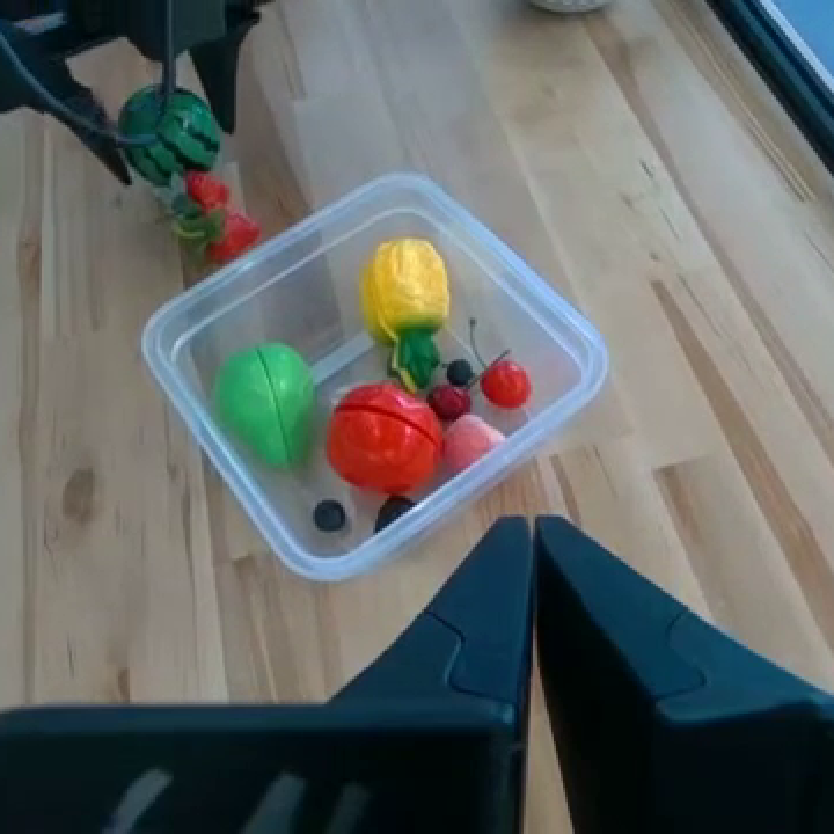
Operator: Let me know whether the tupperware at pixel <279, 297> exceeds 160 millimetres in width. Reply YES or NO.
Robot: YES
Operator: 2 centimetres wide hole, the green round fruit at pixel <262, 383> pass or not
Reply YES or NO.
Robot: NO
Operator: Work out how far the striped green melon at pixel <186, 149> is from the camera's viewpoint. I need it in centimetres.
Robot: 45 centimetres
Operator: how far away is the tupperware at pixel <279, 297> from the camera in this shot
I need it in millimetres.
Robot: 443 millimetres
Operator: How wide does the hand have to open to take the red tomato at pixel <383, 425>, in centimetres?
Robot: 5 centimetres
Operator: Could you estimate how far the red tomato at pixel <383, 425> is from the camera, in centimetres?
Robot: 35 centimetres
